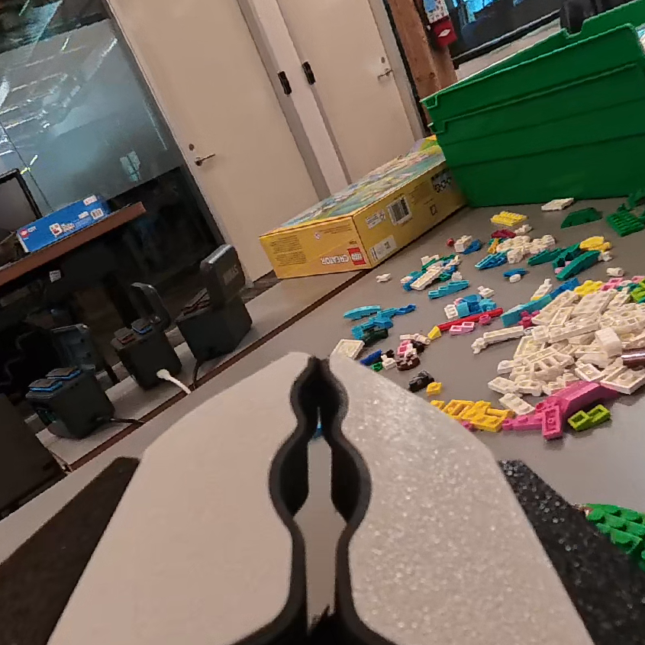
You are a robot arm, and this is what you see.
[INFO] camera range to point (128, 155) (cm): 414.7
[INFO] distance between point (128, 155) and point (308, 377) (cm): 434.2
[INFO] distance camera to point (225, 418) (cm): 10.2
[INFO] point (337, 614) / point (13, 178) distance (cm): 277.0
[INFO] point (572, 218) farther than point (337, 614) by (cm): 46.3
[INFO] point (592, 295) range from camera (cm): 37.4
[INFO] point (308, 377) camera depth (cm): 11.6
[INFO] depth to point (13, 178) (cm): 250.0
